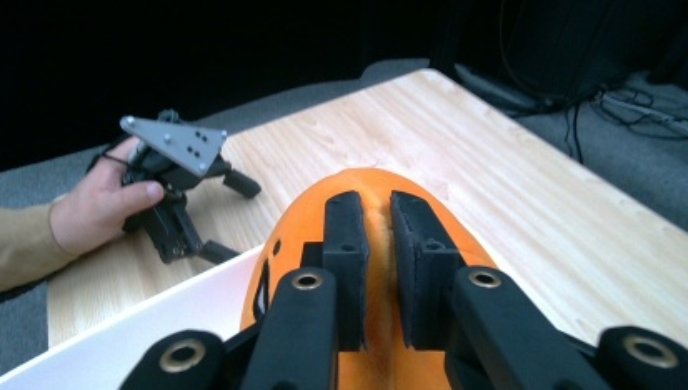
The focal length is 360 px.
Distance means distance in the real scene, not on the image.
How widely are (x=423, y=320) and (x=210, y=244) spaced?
298 mm

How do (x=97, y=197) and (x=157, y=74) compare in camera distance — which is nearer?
(x=97, y=197)

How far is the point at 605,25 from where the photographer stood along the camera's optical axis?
1265 millimetres

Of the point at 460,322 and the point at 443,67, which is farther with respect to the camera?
the point at 443,67

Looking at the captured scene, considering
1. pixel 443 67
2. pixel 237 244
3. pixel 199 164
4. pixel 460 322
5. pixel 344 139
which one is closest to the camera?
pixel 460 322

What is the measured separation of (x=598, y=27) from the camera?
1.264 meters

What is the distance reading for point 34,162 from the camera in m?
1.234

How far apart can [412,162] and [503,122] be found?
0.162 metres

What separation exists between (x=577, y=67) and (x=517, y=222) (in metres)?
1.315

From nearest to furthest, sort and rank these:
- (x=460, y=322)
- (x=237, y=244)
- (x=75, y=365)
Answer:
(x=460, y=322), (x=75, y=365), (x=237, y=244)

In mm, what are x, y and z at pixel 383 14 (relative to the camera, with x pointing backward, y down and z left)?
(-1485, -744, -164)

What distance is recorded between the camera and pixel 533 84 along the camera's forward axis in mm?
1524

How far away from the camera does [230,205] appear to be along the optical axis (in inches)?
16.76

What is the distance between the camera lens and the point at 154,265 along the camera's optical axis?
37.3 centimetres

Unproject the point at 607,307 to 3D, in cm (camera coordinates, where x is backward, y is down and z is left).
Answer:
(-33.3, 10.4, -24.3)

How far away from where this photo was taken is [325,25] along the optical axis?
1.396 m

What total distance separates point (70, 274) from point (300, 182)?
0.850 feet

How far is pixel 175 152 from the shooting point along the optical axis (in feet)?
0.977

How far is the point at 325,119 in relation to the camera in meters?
0.529

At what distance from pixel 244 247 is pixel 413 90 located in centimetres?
35.9

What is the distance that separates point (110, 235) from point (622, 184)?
1576 mm

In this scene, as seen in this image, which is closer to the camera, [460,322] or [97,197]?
[460,322]

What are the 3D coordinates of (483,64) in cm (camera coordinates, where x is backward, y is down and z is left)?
(-159.6, -57.8, -61.8)
